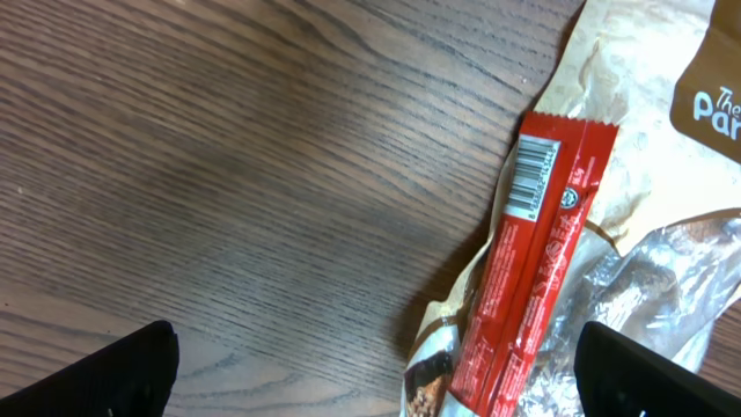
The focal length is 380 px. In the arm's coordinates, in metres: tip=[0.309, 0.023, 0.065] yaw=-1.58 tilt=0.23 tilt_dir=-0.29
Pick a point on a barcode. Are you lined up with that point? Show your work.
Barcode: at (536, 150)
Where the gripper would land: (359, 246)
Gap right in the image ~ 0.070 m
Gap up in the image ~ 0.044 m
Image right, in the arm's axes = (cos(yaw), sin(yaw)) = (cos(-1.58), sin(-1.58)) = (-0.009, -1.000)
Image up, in the arm's axes = (-sin(yaw), cos(yaw)) = (1.000, -0.009)
Move = gap right * image right + gap up * image up = 0.070 * (-0.009, -1.000) + 0.044 * (1.000, -0.009) = (0.043, -0.070) m
New position = tip + move = (0.309, 0.023) + (0.043, -0.070) = (0.352, -0.047) m
Distance to move = sqrt(0.043**2 + (-0.070)**2) = 0.082 m
Lined up (within 0.02 m)? 0.082 >= 0.02, so no
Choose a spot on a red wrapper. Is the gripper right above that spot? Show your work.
Red wrapper: at (564, 146)
Where the gripper would land: (359, 246)
Gap right in the image ~ 0.078 m
Gap up in the image ~ 0.046 m
Image right, in the arm's axes = (cos(yaw), sin(yaw)) = (cos(-1.58), sin(-1.58)) = (-0.009, -1.000)
Image up, in the arm's axes = (-sin(yaw), cos(yaw)) = (1.000, -0.009)
Move = gap right * image right + gap up * image up = 0.078 * (-0.009, -1.000) + 0.046 * (1.000, -0.009) = (0.045, -0.078) m
New position = tip + move = (0.309, 0.023) + (0.045, -0.078) = (0.354, -0.055) m
Distance to move = sqrt(0.045**2 + (-0.078)**2) = 0.090 m
Lined up (within 0.02 m)? 0.090 >= 0.02, so no
